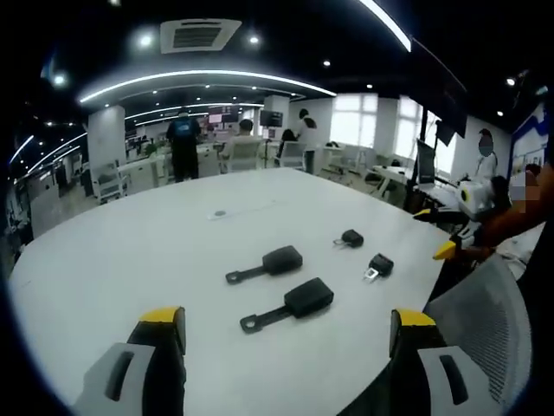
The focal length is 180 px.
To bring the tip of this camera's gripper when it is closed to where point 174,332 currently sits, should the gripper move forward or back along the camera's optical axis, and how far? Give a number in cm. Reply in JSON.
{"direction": "back", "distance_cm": 4.8}

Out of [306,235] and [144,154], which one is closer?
[306,235]

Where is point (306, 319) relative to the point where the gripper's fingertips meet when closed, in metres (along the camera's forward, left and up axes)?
(0.143, -0.030, -0.094)

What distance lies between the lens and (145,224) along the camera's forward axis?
1.544 ft

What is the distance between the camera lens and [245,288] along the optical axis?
309mm

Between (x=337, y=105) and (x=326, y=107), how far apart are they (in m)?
0.396

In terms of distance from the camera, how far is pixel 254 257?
390 mm

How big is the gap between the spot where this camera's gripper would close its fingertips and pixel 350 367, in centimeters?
17.6

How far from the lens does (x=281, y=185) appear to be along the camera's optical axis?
35.69 inches

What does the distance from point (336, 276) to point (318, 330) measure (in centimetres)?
13.5

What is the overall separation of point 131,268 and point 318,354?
0.416 metres

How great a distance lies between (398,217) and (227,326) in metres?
0.720

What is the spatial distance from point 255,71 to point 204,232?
4.754 m

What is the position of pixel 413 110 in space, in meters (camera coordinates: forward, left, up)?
(3.139, -3.240, 2.824)

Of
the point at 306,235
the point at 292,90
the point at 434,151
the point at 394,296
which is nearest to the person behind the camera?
the point at 394,296

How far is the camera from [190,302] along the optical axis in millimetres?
260

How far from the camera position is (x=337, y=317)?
26.2cm

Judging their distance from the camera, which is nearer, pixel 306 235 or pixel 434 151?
pixel 306 235

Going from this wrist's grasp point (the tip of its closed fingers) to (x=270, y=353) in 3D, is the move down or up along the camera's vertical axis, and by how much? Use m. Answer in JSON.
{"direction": "down", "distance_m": 0.120}

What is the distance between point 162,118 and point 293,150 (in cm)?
464.4

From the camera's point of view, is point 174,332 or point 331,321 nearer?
point 174,332

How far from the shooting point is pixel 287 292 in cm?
28.3

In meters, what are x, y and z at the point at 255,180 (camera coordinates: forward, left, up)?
(0.951, 0.158, 0.221)

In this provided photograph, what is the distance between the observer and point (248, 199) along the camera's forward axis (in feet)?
2.285

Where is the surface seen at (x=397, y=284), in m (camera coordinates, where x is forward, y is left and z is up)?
(0.324, -0.242, -0.134)

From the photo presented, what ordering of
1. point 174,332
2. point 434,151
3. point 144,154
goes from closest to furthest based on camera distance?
point 174,332 < point 434,151 < point 144,154

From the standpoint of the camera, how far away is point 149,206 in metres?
0.589
